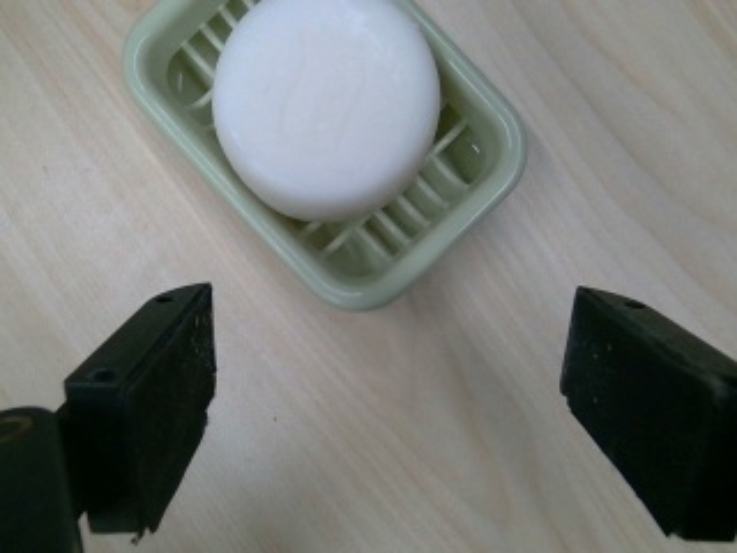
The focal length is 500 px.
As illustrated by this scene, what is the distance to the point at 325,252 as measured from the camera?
6.64 inches

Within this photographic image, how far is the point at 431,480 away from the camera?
0.624 ft

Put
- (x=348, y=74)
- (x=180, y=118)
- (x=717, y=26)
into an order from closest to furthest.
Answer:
(x=348, y=74) < (x=180, y=118) < (x=717, y=26)

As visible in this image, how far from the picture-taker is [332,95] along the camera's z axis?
0.134 m

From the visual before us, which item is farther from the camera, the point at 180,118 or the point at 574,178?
the point at 574,178

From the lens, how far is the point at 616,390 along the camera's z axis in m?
0.085

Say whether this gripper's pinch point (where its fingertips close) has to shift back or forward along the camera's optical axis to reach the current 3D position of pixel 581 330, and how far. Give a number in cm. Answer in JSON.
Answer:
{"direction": "back", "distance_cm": 1.7}

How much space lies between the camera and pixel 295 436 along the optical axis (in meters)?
0.190

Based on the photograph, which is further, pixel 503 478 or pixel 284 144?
pixel 503 478

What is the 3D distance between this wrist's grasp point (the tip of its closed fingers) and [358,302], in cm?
4.4

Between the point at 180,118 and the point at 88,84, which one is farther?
the point at 88,84

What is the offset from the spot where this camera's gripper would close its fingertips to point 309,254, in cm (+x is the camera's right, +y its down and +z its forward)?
(-2.1, -1.3, 4.6)

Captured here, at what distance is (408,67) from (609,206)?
99mm

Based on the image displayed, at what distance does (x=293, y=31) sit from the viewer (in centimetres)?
13.4

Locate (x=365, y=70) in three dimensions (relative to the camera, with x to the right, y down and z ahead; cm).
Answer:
(-0.1, -5.5, 13.4)

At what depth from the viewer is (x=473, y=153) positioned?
6.66 inches

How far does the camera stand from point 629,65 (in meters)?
0.187

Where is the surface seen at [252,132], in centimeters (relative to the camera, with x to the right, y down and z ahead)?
(-3.2, -3.9, 13.5)

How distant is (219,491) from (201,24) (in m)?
0.170

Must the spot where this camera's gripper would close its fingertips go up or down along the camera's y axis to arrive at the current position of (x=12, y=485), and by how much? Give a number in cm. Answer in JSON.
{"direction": "down", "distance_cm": 1.6}

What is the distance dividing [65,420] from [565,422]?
0.173 meters

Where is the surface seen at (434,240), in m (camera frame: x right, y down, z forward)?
(0.020, -0.011, 0.155)

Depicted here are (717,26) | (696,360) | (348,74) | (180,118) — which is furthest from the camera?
(717,26)

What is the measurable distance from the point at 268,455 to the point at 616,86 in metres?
0.189

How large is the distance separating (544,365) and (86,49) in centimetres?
21.2

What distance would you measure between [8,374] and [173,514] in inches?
3.39

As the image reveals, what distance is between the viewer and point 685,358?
72 mm
